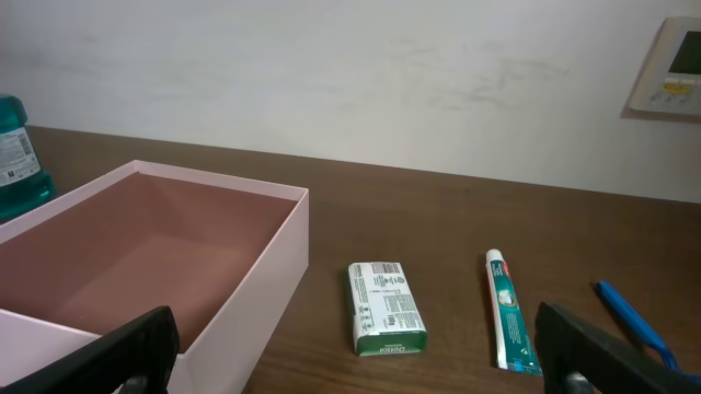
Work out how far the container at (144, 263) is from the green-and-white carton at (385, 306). 25.3 centimetres
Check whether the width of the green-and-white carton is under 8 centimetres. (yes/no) yes
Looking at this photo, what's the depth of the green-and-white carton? 29.7 centimetres
